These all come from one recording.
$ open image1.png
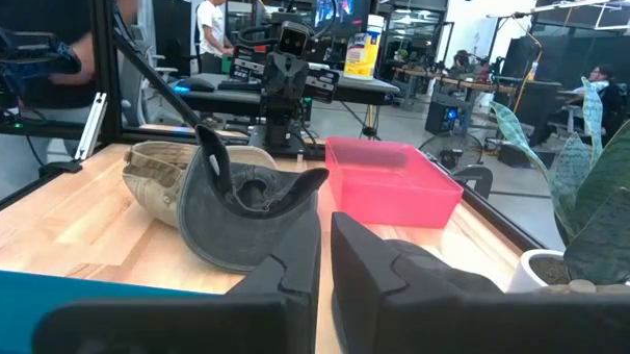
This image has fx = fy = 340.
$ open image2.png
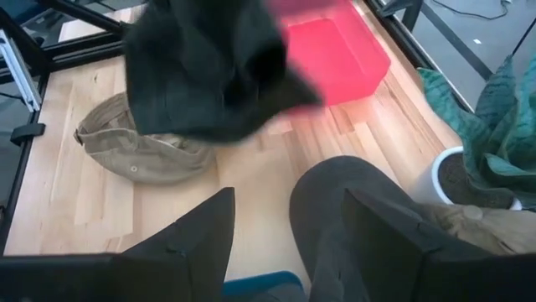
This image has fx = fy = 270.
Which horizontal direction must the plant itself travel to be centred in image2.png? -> left
